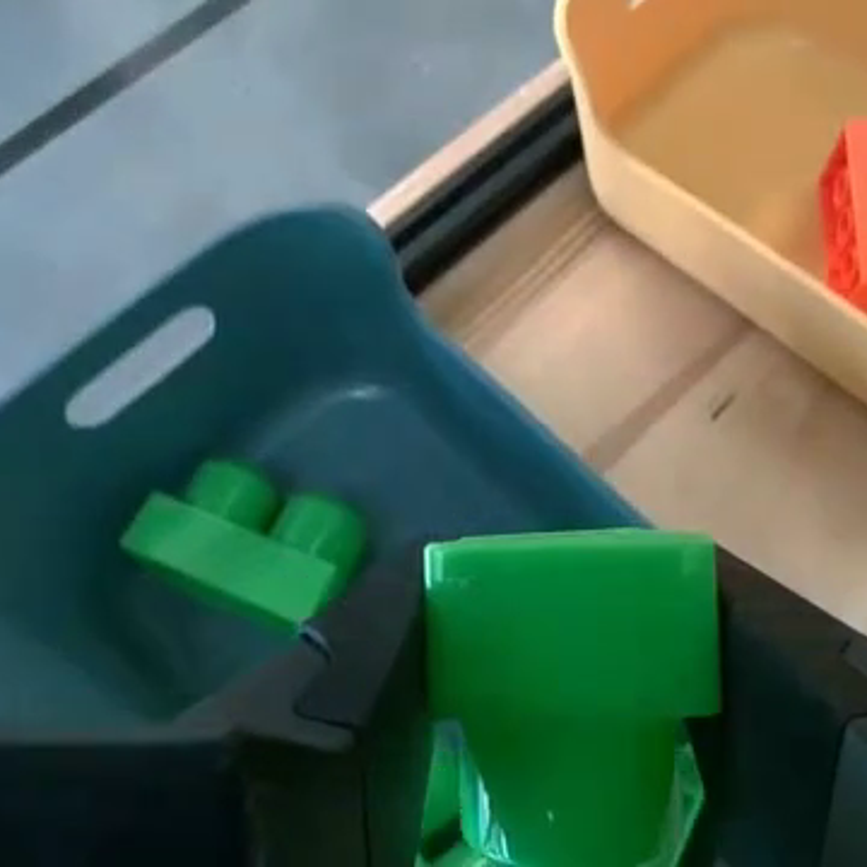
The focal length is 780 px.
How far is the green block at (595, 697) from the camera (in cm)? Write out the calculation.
Actual size ≈ 3.0 cm
Endpoints: (429, 697), (721, 697)
Apparent size = 721 - 429 = 292 px
Depth = focal length · actual size / apparent size = 780 · 3.0 / 292 = 8.0 cm
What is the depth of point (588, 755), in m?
0.081
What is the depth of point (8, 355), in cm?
133.6
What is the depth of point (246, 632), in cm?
24.6
